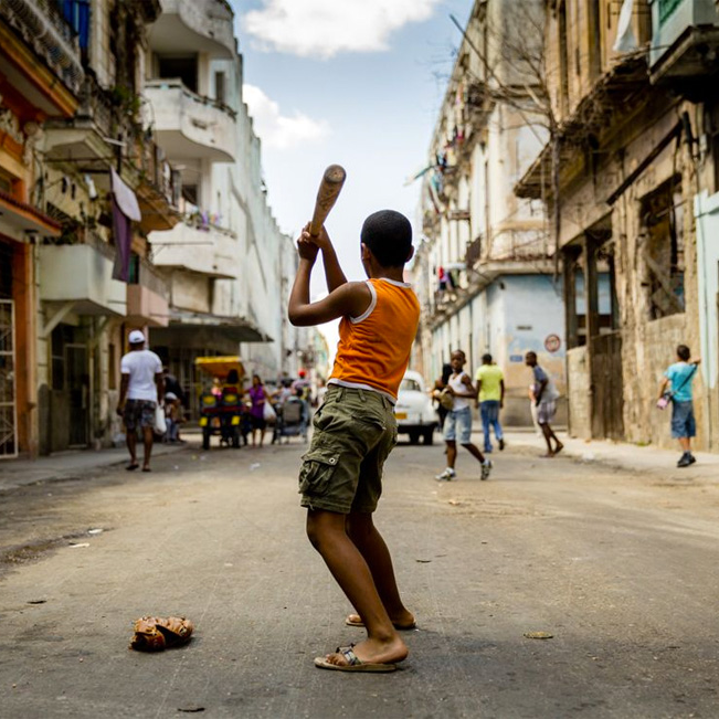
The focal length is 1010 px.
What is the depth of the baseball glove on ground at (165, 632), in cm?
371.3
